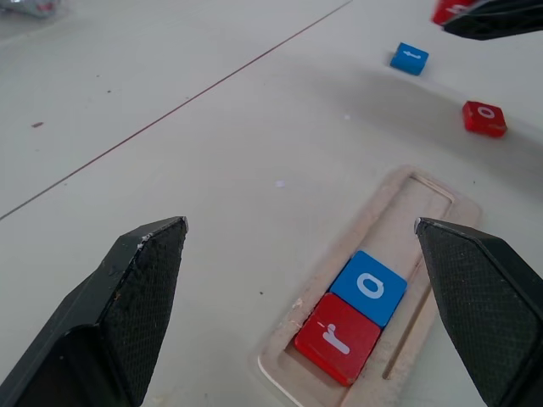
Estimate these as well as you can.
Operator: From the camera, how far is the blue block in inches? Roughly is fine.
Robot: 12
